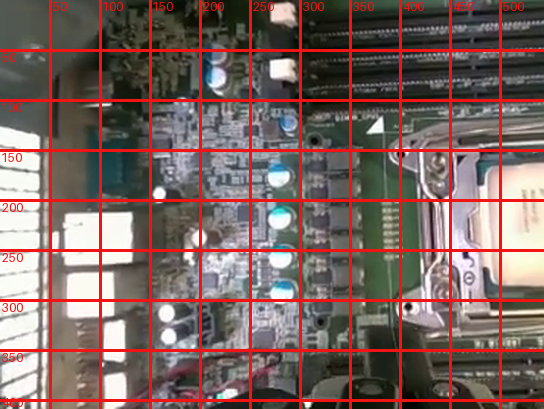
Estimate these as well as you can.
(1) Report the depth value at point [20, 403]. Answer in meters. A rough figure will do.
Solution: 0.19 meters.
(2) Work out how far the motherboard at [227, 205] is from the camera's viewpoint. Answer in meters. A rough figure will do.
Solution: 0.23 meters.
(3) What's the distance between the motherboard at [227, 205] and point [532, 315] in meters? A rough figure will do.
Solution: 0.12 meters.
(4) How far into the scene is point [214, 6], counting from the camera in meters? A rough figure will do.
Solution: 0.23 meters.
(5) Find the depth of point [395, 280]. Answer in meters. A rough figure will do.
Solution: 0.21 meters.
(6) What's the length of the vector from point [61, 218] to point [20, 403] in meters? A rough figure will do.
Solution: 0.06 meters.
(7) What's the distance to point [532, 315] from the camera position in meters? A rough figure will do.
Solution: 0.20 meters.
